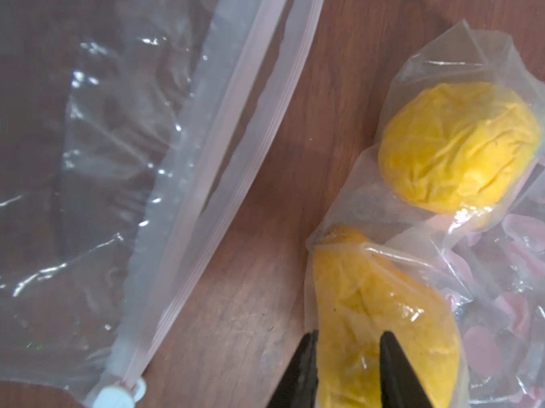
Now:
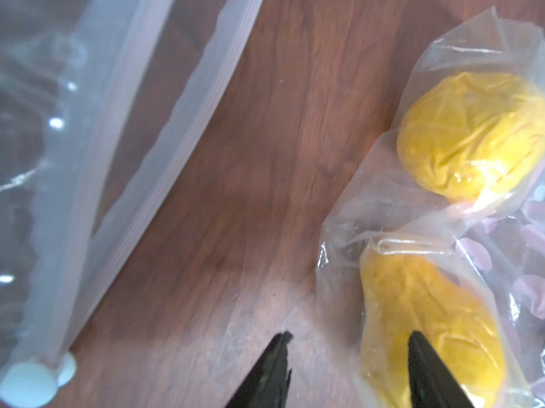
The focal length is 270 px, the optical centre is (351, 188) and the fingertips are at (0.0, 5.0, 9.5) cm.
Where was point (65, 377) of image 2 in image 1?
[139, 395]
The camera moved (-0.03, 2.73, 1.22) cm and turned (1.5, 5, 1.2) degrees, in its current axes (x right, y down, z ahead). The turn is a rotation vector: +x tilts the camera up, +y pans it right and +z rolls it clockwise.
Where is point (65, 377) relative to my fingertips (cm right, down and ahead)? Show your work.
Same point in image 1: (139, 395)
Lens distortion: small, but non-square pixels can throw off triangulation
Depth ≈ 9.2 cm
Right of the camera ≈ -9.8 cm
Down from the camera ≈ 6.0 cm
Offset = (right, down, depth) - fingertips = (-9.8, 6.0, 9.2) - (0.0, 5.0, 9.5) = (-9.8, 1.0, -0.3) cm
Would closing now pinch that exact spot? no
